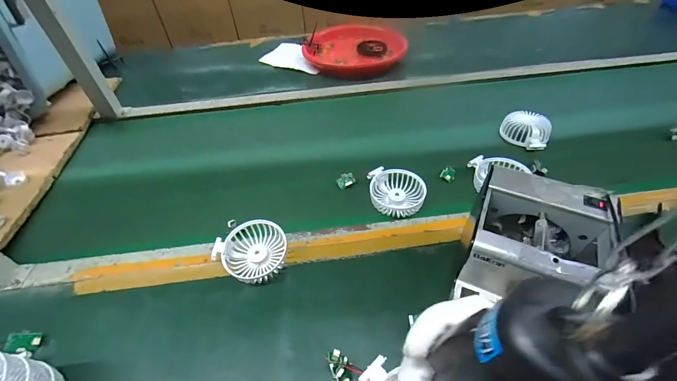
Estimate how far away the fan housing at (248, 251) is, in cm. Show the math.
Endpoints: (211, 251), (287, 251)
Real span ≈ 11.0 cm
Span in pixels = 287 - 211 = 76 px
Focal length ≈ 320 px
Distance from the camera = focal length · real span / span in pixels = 320 · 11.0 / 76 = 46.3 cm
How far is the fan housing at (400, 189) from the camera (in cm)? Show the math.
Endpoints: (369, 192), (427, 192)
Real span ≈ 9.5 cm
Span in pixels = 427 - 369 = 58 px
Distance from the camera = focal length · real span / span in pixels = 320 · 9.5 / 58 = 52.4 cm
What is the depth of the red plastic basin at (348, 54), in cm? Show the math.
Endpoints: (301, 50), (408, 50)
Real span ≈ 29.8 cm
Span in pixels = 408 - 301 = 107 px
Distance from the camera = focal length · real span / span in pixels = 320 · 29.8 / 107 = 89.1 cm
